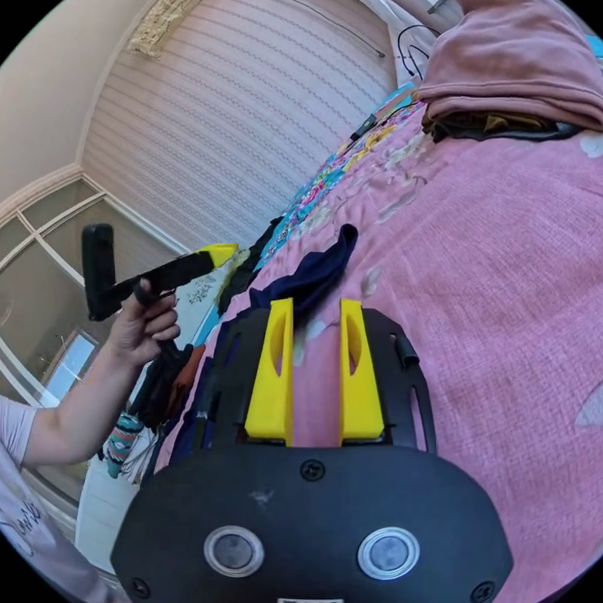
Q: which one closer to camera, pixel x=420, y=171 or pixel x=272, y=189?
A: pixel x=420, y=171
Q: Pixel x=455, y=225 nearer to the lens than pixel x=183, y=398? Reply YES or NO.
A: YES
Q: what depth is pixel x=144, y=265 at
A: 1.82 metres
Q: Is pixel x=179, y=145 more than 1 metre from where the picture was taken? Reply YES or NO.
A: YES
